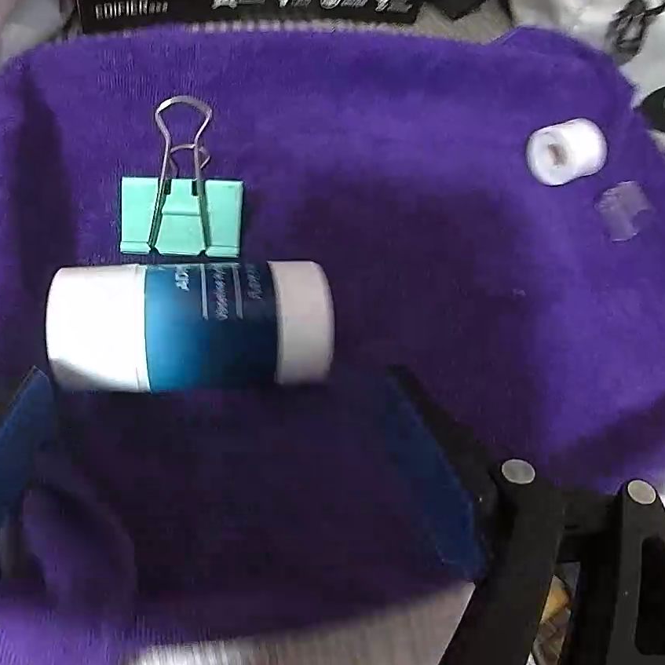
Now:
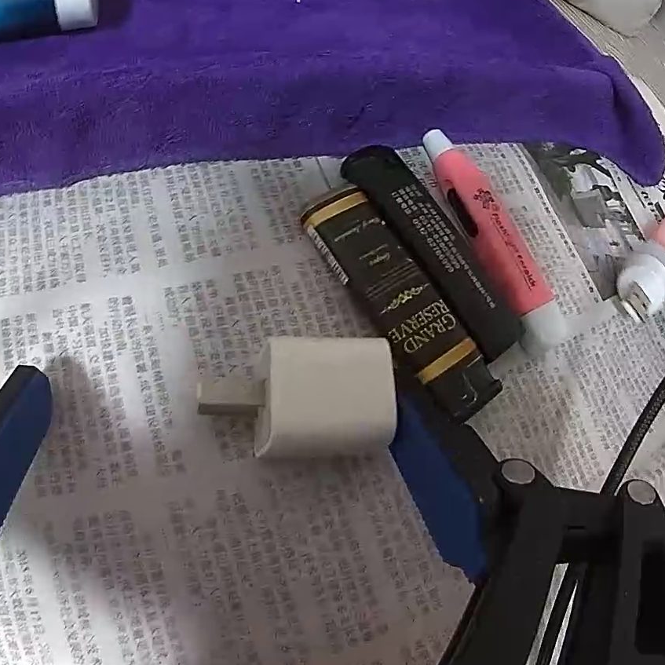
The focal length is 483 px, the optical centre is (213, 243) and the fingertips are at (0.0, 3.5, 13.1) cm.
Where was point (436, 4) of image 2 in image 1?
[628, 260]
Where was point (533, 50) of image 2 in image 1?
out of view
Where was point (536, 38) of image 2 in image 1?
out of view
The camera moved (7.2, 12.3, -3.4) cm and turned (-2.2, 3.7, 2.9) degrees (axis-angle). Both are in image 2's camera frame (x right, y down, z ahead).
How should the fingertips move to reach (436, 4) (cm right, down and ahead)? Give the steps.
Same point in image 1: (628, 260)
Lens distortion: too large to triangulate
Estimated depth ≈ 22.2 cm
Right of the camera ≈ 12.3 cm
Down from the camera ≈ -13.2 cm
From the fingertips = (right, down, depth) − fingertips = (12.3, -13.2, 22.2) − (0.0, 3.5, 13.1) = (12.3, -16.7, 9.1) cm
If I closed now, would that point be between the fingertips? no
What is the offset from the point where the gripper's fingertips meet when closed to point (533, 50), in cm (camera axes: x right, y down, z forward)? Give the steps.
Same point in image 1: out of view, so can't triangulate
Estimated depth ≈ 19.8 cm
Right of the camera ≈ 16.8 cm
Down from the camera ≈ -10.2 cm
From the fingertips = (right, down, depth) − fingertips = (16.8, -10.2, 19.8) − (0.0, 3.5, 13.1) = (16.8, -13.7, 6.7) cm
If I closed now, would that point be between the fingertips? no
